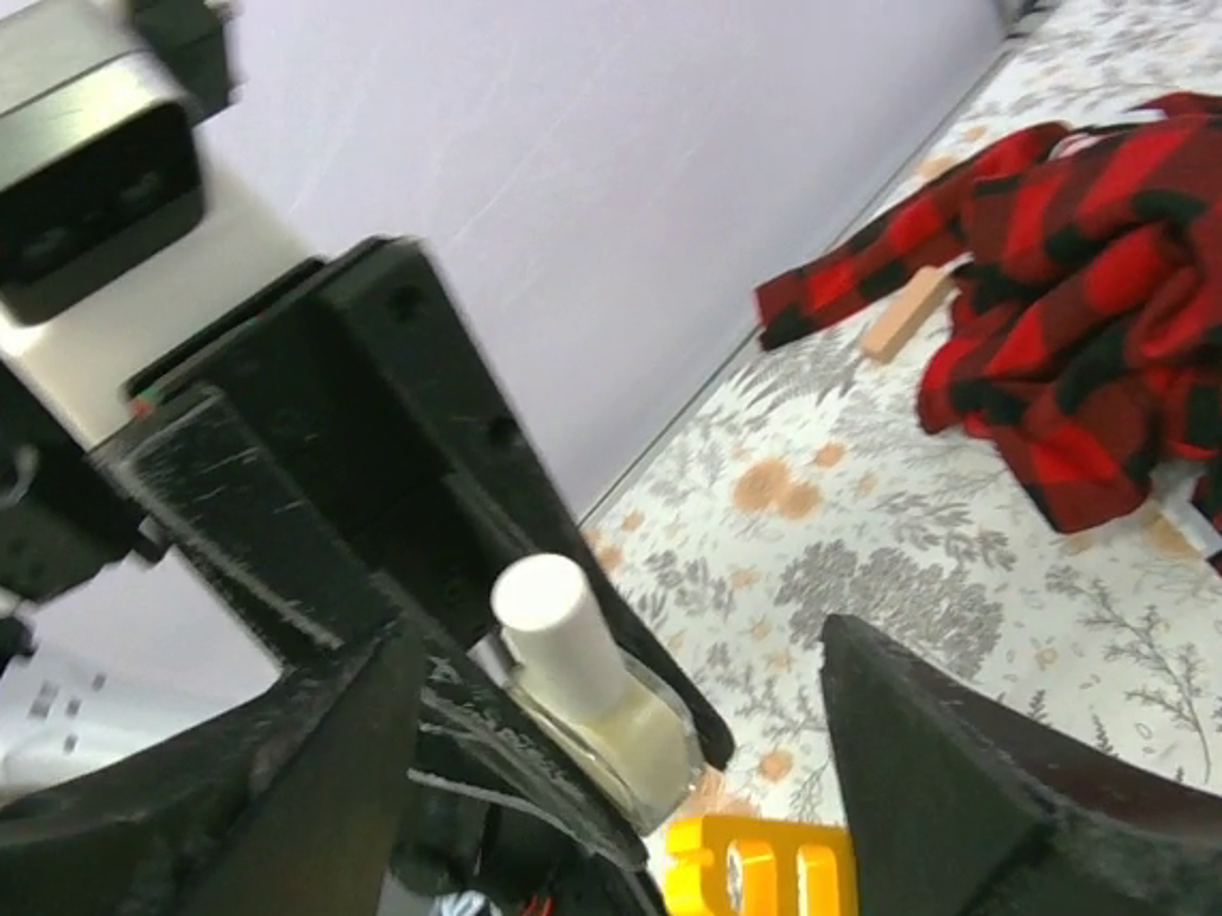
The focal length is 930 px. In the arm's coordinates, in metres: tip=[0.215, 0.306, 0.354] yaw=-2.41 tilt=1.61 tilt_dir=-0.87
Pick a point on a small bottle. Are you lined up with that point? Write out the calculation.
Small bottle: at (591, 694)
Spot straight below the gripper: below the picture
Gap right in the picture ≈ -0.015 m
Gap up in the picture ≈ 0.001 m
Picture right, in the arm's axes = (cos(yaw), sin(yaw)) = (cos(-2.41), sin(-2.41)) = (-0.744, -0.668)
Picture up, in the arm's axes = (-sin(yaw), cos(yaw)) = (0.668, -0.744)
Move = gap right · picture right + gap up · picture up = -0.015 · (-0.744, -0.668) + 0.001 · (0.668, -0.744) = (0.012, 0.009) m
New position = tip + move = (0.215, 0.306) + (0.012, 0.009) = (0.227, 0.315) m
Length of the move = √(0.012² + 0.009²) = 0.015 m
Lined up (within 0.02 m)? 0.015 < 0.02, so yes
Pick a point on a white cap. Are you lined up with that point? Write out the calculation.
White cap: at (542, 600)
Spot straight below the gripper: below the picture
Gap right in the picture ≈ -0.007 m
Gap up in the picture ≈ 0.005 m
Picture right, in the arm's axes = (cos(yaw), sin(yaw)) = (cos(-2.41), sin(-2.41)) = (-0.744, -0.668)
Picture up, in the arm's axes = (-sin(yaw), cos(yaw)) = (0.668, -0.744)
Move = gap right · picture right + gap up · picture up = -0.007 · (-0.744, -0.668) + 0.005 · (0.668, -0.744) = (0.009, 0.001) m
New position = tip + move = (0.215, 0.306) + (0.009, 0.001) = (0.224, 0.307) m
Length of the move = √(0.009² + 0.001²) = 0.009 m
Lined up (within 0.02 m)? 0.009 < 0.02, so yes
